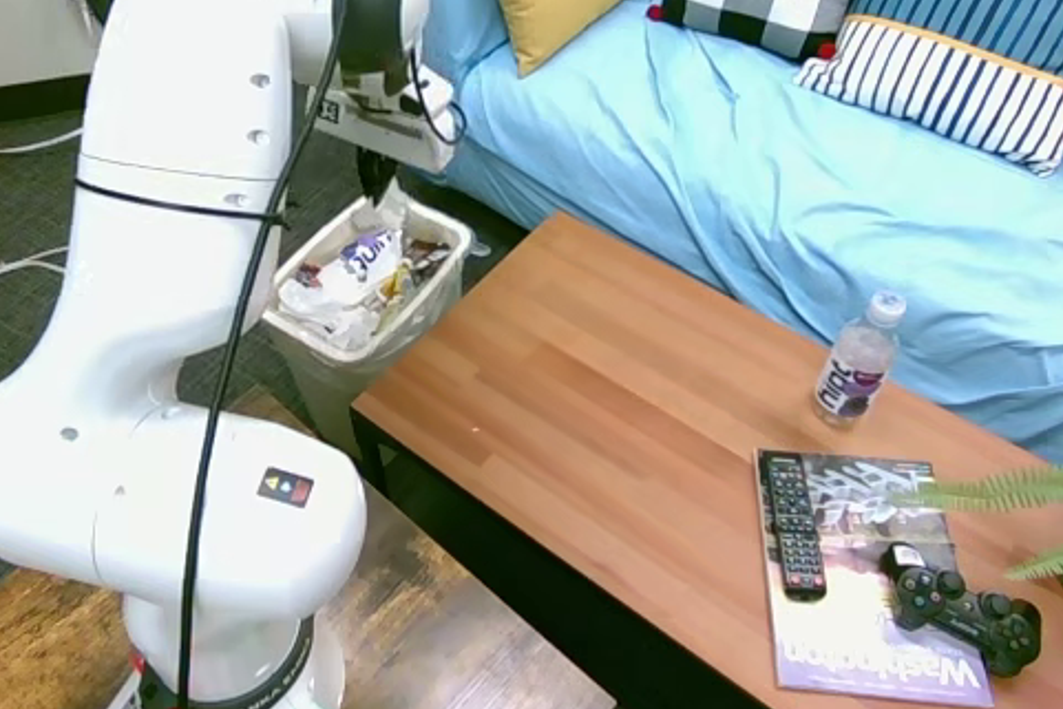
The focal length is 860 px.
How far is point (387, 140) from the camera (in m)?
1.092
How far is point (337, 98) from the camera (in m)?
1.091
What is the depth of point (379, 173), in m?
1.140
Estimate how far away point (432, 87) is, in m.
1.053
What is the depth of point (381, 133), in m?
1.090
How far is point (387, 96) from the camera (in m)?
0.938
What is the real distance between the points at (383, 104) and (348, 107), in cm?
7.8
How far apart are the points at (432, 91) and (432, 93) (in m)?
0.004
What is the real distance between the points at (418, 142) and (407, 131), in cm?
2.0
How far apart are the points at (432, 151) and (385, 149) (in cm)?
7.2
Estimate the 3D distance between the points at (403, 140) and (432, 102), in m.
0.072
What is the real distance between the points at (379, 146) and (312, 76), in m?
0.196
